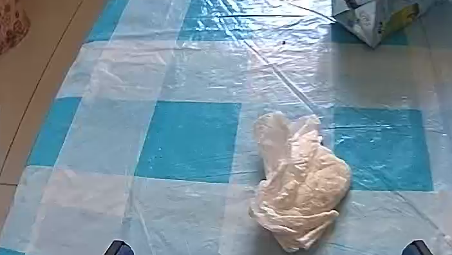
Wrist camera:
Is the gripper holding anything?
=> no, nothing
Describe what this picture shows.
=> A crumpled whitish item lies on a shiny checked table cover, with part of a packet at the top edge and two gripper tips at the bottom.
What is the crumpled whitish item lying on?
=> a blue and white checked tablecloth
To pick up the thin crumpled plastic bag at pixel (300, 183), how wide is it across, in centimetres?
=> 4.4
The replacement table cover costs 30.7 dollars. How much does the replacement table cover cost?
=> 30.7 dollars
